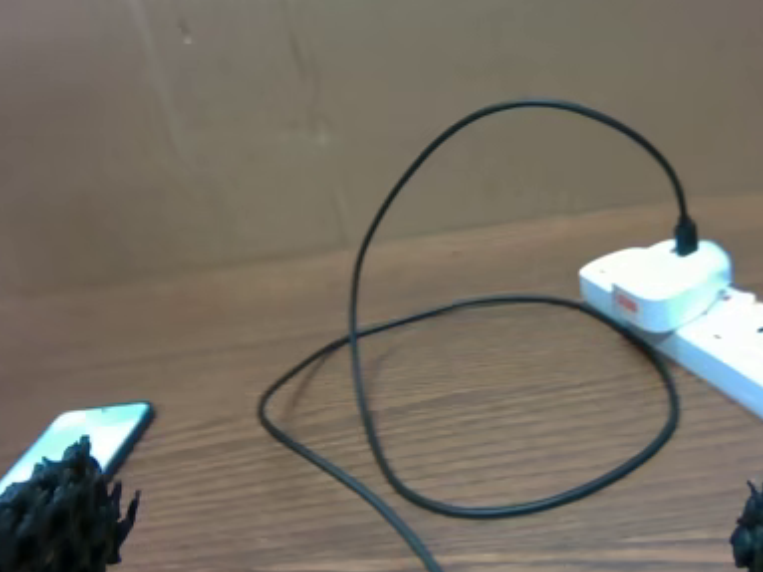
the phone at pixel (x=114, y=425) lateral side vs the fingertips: left
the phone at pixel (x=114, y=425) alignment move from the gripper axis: 0.227 m left, 0.214 m down
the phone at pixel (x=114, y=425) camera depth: 0.435 m
